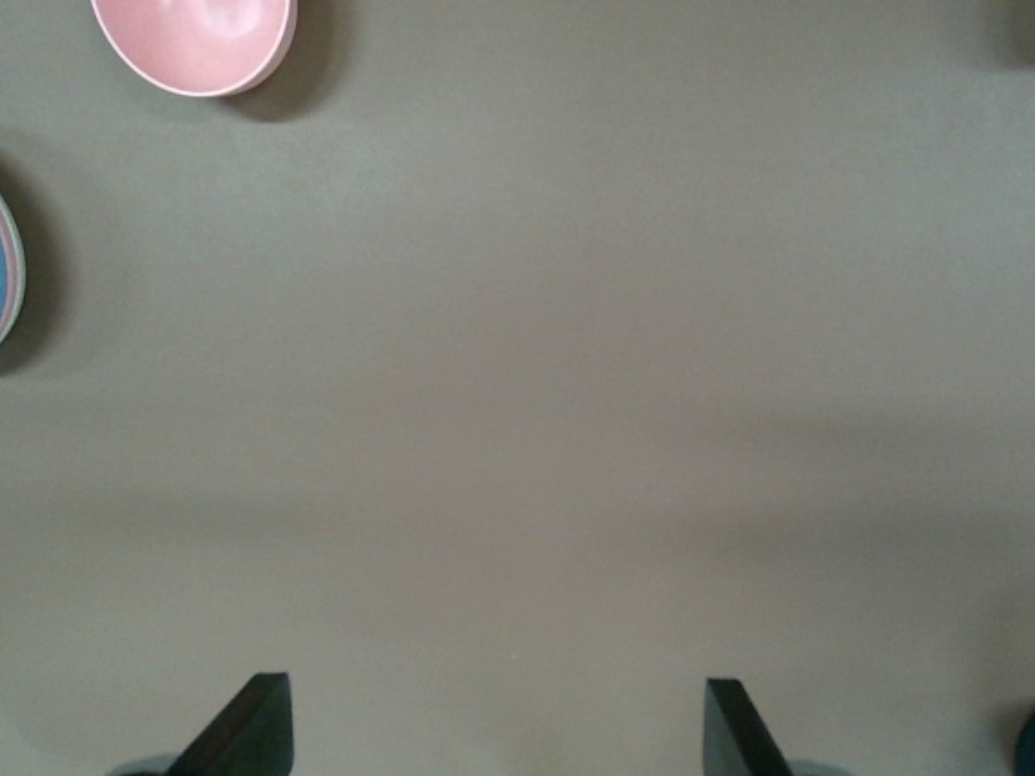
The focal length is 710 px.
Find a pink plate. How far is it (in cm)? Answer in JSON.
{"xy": [193, 46], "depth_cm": 49.9}
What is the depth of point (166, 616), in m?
0.641
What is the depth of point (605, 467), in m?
0.580
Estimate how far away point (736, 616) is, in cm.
61.0
